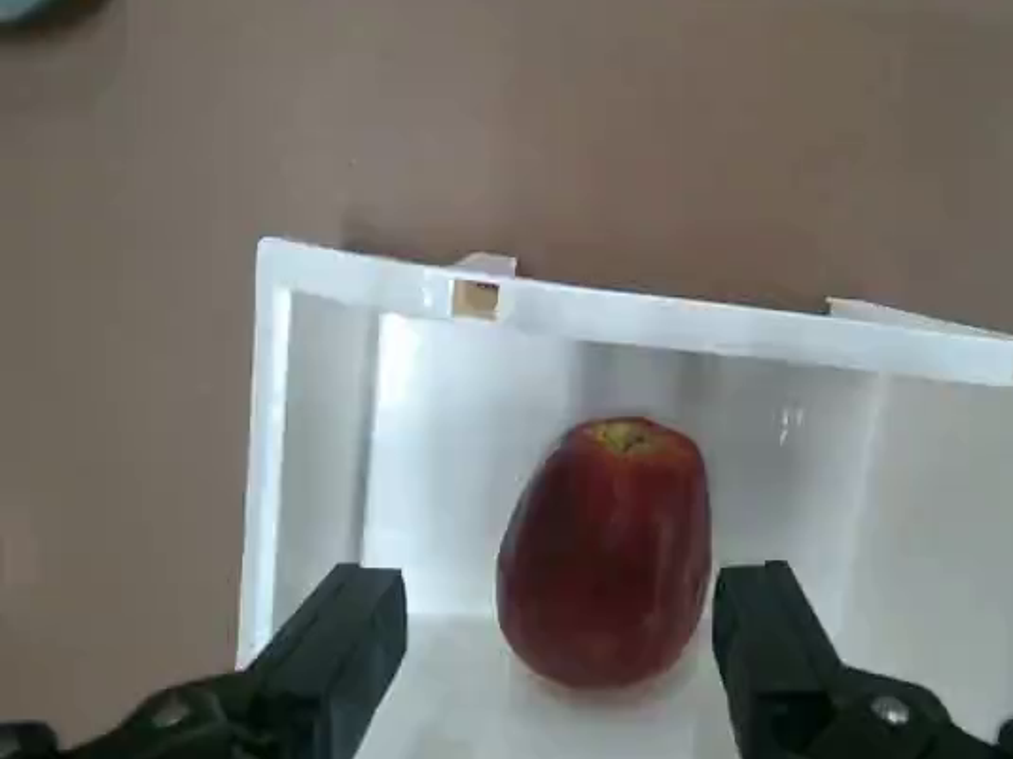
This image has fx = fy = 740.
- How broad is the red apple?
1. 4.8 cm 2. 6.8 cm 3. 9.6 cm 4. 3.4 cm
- 2
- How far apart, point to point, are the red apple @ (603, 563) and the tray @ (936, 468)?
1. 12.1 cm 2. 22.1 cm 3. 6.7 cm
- 1
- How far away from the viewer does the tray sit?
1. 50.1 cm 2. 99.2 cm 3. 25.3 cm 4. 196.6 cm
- 3
